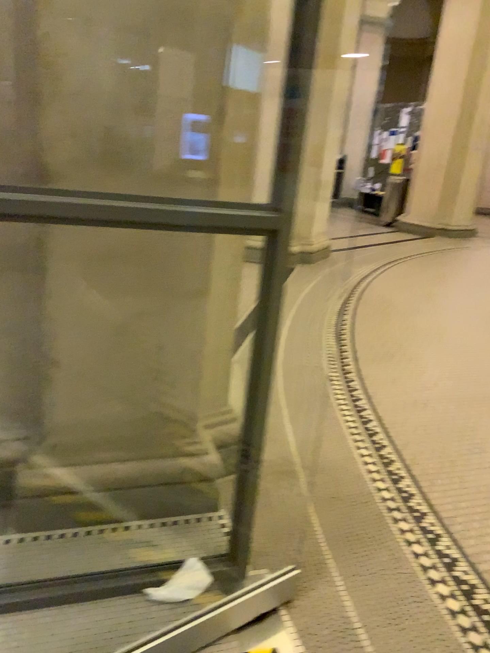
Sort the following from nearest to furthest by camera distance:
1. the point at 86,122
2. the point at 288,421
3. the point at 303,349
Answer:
the point at 86,122 → the point at 288,421 → the point at 303,349

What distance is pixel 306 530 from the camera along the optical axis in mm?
1965

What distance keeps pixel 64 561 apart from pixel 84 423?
0.44 m

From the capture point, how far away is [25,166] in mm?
1660

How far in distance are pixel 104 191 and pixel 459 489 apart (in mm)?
1871

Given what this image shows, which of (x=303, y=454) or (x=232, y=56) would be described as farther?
(x=303, y=454)

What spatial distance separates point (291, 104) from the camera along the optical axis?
131cm

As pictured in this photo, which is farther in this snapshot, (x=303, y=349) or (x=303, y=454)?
(x=303, y=349)

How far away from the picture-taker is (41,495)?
72.9 inches

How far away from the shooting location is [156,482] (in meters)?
1.97

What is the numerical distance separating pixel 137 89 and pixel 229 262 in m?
0.71

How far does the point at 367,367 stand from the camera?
3512 millimetres

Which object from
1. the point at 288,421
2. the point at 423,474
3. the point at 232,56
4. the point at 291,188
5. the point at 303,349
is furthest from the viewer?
the point at 303,349

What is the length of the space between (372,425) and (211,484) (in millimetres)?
1071

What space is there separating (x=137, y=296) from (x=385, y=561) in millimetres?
1240

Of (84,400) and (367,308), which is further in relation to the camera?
(367,308)

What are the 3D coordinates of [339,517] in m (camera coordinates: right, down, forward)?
(0.36, 0.76, 2.06)

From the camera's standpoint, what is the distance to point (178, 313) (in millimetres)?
1862

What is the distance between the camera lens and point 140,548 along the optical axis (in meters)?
1.84

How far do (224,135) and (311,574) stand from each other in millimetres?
1452

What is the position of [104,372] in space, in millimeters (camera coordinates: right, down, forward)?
(-477, 182, 1854)

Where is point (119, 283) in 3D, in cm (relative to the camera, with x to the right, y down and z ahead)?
(-40, -12, 176)

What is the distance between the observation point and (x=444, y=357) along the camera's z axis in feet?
12.6
